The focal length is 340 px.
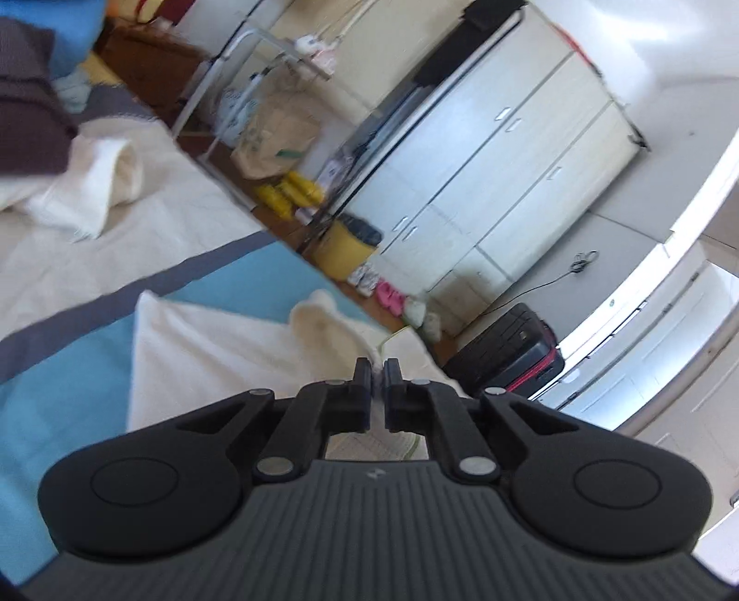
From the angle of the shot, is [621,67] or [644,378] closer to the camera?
[621,67]

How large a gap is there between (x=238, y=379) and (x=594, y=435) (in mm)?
261

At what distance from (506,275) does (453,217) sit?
18.97 inches

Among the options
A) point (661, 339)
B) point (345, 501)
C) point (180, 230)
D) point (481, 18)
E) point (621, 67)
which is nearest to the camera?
point (345, 501)

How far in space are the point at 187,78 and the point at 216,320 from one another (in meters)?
1.039

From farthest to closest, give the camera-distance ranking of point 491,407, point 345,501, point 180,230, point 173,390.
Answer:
point 180,230
point 173,390
point 491,407
point 345,501

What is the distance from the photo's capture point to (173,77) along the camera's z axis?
0.809 meters

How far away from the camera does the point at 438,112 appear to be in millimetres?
1486

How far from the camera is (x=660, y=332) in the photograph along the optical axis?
209.6cm

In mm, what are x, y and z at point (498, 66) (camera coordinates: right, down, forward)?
(608, -1088, 1355)

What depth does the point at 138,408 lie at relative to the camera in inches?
7.14

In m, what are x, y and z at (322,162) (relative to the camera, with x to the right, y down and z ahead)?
(-0.270, -0.657, 1.708)

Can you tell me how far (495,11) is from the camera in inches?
38.87

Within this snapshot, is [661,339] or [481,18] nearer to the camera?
[481,18]

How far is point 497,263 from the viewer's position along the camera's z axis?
6.034ft

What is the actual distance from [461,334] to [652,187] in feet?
4.574

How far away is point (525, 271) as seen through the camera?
1.865m

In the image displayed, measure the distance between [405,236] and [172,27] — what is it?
4.823 ft

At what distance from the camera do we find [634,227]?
1.261 meters

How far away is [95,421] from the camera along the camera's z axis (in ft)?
0.524

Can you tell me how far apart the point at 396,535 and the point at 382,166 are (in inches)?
66.92

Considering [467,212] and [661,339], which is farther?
[661,339]

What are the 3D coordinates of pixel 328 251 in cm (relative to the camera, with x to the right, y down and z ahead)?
(-19.7, -15.9, 147.4)
